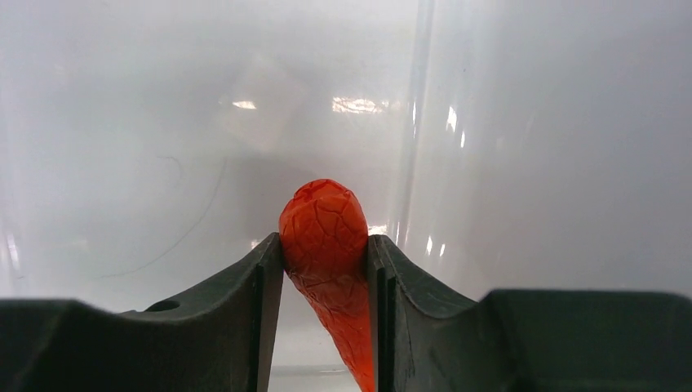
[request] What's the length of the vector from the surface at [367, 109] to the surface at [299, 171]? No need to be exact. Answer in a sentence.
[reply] The distance from the surface at [367, 109] to the surface at [299, 171] is 5 centimetres.
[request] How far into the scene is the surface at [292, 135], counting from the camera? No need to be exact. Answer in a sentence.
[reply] Judging by eye, the surface at [292, 135] is 17 centimetres from the camera.
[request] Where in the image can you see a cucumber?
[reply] I can't tell, because I don't see any cucumber.
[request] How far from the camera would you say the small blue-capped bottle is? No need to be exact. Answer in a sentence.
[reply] I can't spot any small blue-capped bottle.
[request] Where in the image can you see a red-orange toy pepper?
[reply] [328, 237]
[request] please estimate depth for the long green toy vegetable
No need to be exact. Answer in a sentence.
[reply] This image doesn't seem to have a long green toy vegetable in it.
